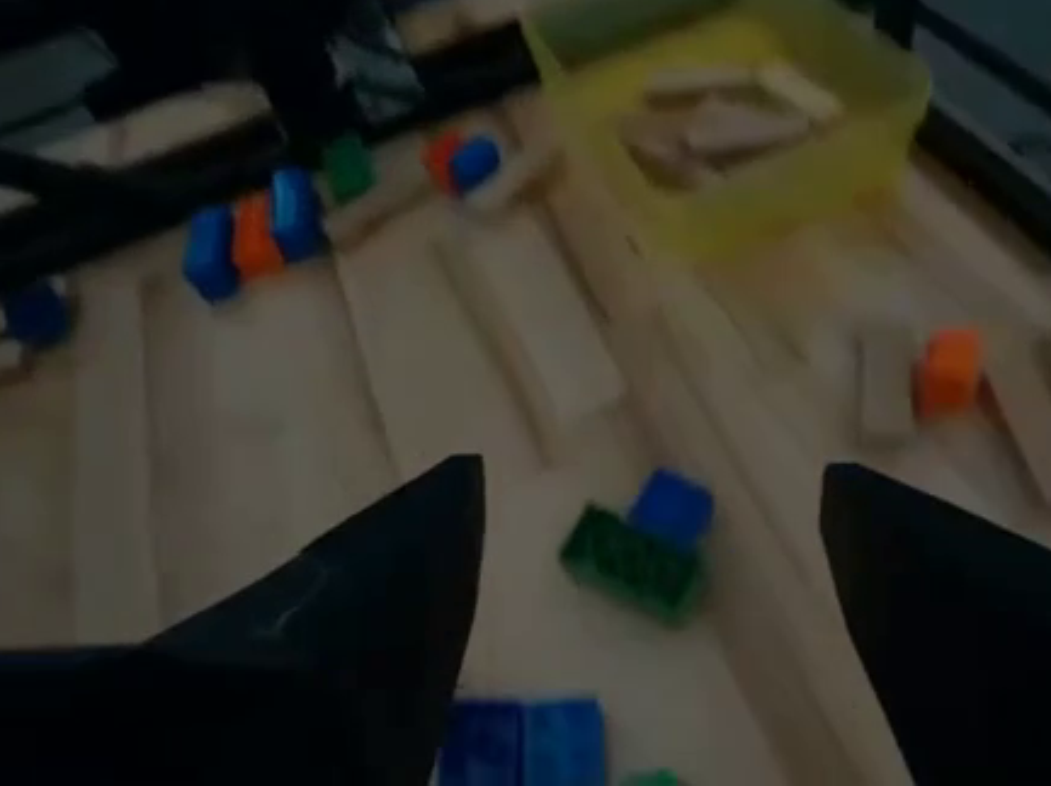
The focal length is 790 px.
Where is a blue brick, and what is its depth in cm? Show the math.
Pixel: (668, 503)
Opposite edges: (641, 492), (709, 526)
Size in the image = √((709 − 641)² + (526 − 492)²) = 76 px
Physical size ≈ 3.5 cm
Distance = focal length × physical size / size in the image = 790 × 3.5 / 76 = 36.4 cm
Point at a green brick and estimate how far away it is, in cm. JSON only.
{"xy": [629, 566], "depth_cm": 36.2}
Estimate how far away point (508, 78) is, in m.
0.630
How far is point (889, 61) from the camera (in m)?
0.496
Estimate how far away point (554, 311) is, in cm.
48.8
